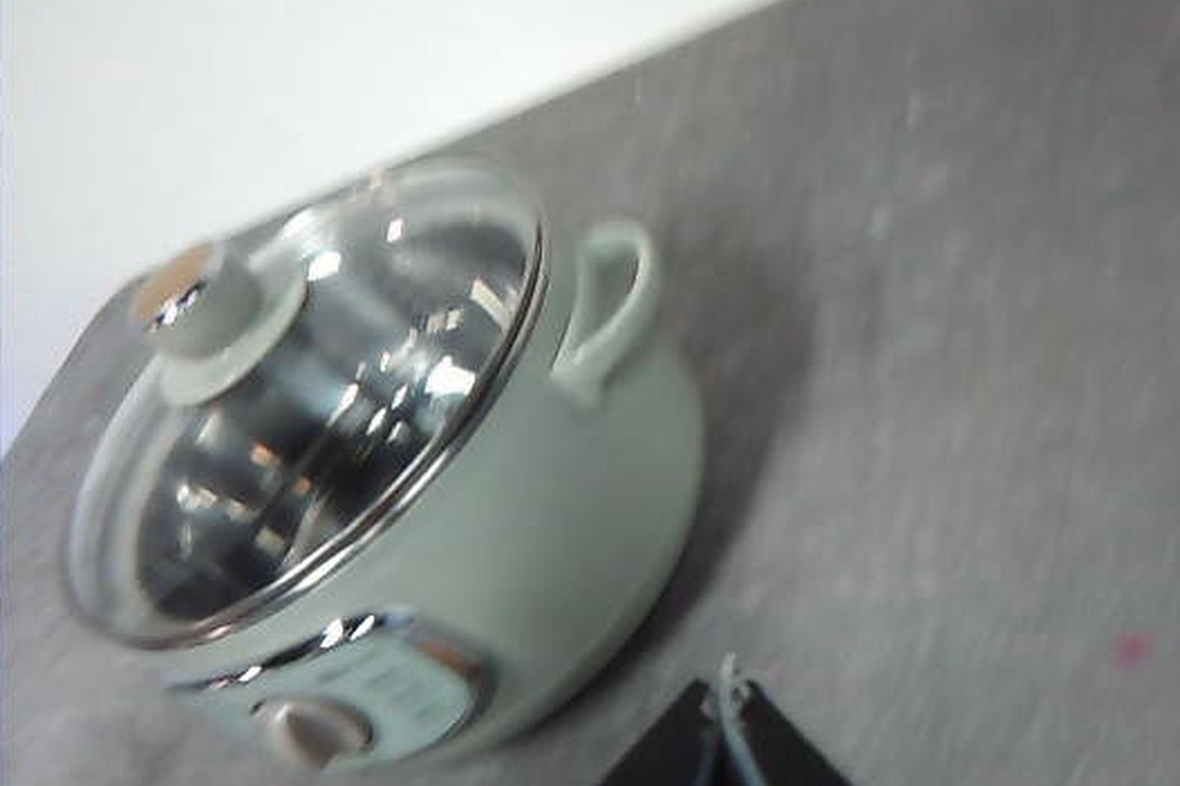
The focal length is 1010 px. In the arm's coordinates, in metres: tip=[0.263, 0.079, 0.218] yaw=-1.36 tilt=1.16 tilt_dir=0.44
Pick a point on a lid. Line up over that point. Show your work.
Lid: at (323, 363)
Going straight down, the gripper lands: below the image
Gap right in the image ≈ -0.236 m
Gap up in the image ≈ 0.268 m
Image right, in the arm's axes = (cos(yaw), sin(yaw)) = (cos(-1.36), sin(-1.36)) = (0.209, -0.978)
Image up, in the arm's axes = (-sin(yaw), cos(yaw)) = (0.978, 0.209)
Move = gap right × image right + gap up × image up = -0.236 × (0.209, -0.978) + 0.268 × (0.978, 0.209) = (0.213, 0.287) m
Target = tip + move = (0.263, 0.079) + (0.213, 0.287) = (0.476, 0.366) m
Distance to move = √(0.213² + 0.287²) = 0.357 m
Lined up already (within 0.02 m)? 0.357 ≥ 0.02, so no
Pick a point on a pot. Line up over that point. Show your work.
Pot: at (388, 491)
Going straight down, the gripper lands: below the image
Gap right in the image ≈ -0.153 m
Gap up in the image ≈ 0.147 m
Image right, in the arm's axes = (cos(yaw), sin(yaw)) = (cos(-1.36), sin(-1.36)) = (0.209, -0.978)
Image up, in the arm's axes = (-sin(yaw), cos(yaw)) = (0.978, 0.209)
Move = gap right × image right + gap up × image up = -0.153 × (0.209, -0.978) + 0.147 × (0.978, 0.209) = (0.112, 0.180) m
Target = tip + move = (0.263, 0.079) + (0.112, 0.180) = (0.375, 0.259) m
Distance to move = √(0.112² + 0.180²) = 0.212 m
Lined up already (within 0.02 m)? 0.212 ≥ 0.02, so no
